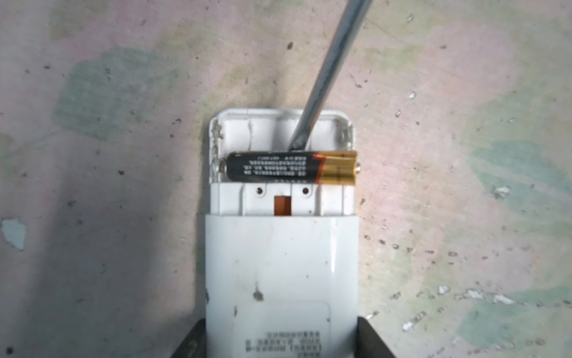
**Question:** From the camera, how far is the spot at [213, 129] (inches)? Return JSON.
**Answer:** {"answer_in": 3.5}

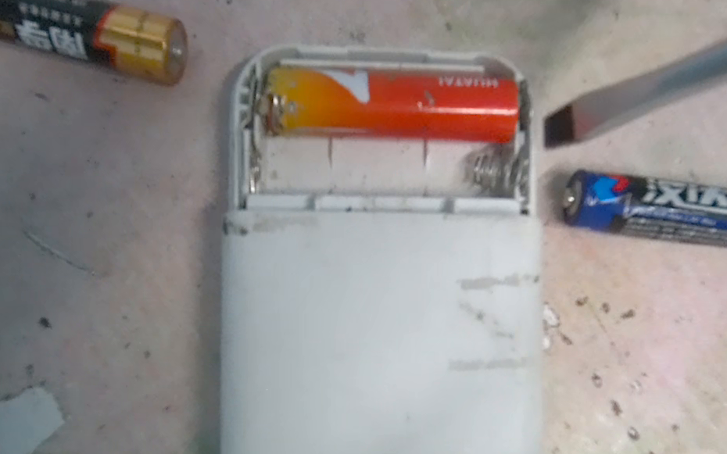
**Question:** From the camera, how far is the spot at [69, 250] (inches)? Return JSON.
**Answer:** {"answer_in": 4.0}

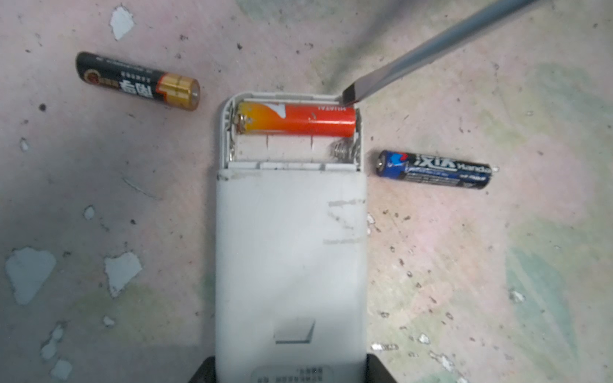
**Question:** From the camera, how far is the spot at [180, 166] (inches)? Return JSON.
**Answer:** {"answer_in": 3.9}

